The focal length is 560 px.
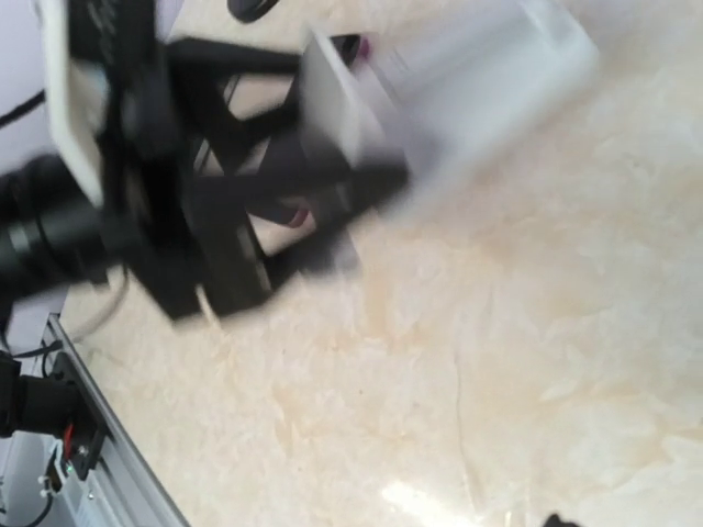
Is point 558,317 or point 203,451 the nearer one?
point 558,317

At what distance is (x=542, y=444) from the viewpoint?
226mm

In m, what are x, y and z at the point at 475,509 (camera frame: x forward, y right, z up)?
(0.238, 0.058, -0.111)

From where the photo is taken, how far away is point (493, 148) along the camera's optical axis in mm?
285

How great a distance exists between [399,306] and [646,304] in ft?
0.431

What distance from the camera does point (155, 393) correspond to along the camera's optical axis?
47.0cm

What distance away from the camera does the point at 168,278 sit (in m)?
0.185

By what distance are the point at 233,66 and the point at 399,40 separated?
178mm

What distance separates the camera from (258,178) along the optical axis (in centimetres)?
17.1

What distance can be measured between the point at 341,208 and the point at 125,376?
0.408m

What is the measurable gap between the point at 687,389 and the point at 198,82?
231 millimetres

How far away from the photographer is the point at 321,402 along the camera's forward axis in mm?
325

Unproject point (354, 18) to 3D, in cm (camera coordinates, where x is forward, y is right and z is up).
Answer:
(40.9, 0.6, 18.9)

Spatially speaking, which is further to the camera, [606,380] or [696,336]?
[606,380]

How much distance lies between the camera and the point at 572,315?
0.760 feet

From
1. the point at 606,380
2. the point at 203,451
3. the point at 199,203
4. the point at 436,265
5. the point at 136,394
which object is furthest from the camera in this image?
the point at 136,394

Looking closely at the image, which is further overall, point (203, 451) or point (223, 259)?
point (203, 451)

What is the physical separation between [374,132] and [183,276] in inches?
3.20

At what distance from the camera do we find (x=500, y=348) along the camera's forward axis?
253 mm

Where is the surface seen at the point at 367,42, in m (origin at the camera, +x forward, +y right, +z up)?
(0.380, 0.015, 0.157)

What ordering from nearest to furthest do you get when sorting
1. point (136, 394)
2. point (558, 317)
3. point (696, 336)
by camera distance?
point (696, 336) < point (558, 317) < point (136, 394)

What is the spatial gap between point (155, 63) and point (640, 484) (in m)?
0.243

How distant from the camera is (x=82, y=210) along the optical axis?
192mm
